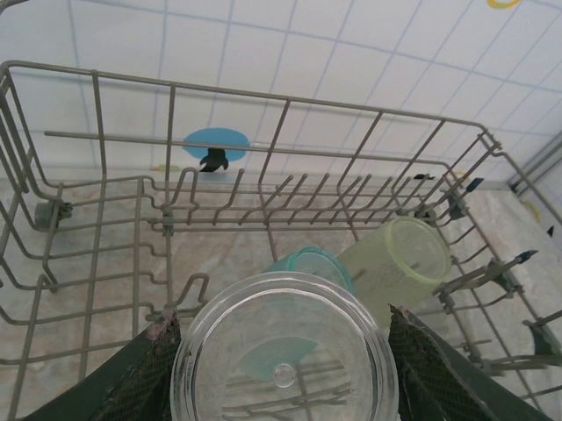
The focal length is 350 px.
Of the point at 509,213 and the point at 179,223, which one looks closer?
the point at 179,223

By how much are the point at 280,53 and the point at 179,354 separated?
14.67 inches

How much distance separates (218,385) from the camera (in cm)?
9.7

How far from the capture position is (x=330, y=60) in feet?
1.34

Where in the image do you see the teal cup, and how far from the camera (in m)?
(312, 261), 0.245 m

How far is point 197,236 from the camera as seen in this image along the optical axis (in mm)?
401

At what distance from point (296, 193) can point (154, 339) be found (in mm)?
418

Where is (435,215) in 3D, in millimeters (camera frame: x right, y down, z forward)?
(218, 5, 482)

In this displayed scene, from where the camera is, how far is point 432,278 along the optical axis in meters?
0.25

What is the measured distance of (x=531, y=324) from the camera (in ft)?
1.17

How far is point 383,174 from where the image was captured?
0.60m

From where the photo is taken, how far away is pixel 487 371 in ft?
1.13

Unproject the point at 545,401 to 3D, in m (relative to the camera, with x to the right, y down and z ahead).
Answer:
(0.304, 0.217, 0.391)

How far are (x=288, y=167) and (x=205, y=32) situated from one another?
0.23 metres

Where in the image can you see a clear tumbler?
[285, 351]

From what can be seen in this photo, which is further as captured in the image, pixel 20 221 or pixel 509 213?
pixel 509 213

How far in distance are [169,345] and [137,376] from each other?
0.02 m

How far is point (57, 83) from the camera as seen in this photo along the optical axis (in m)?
0.35

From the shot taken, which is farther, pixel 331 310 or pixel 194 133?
pixel 194 133
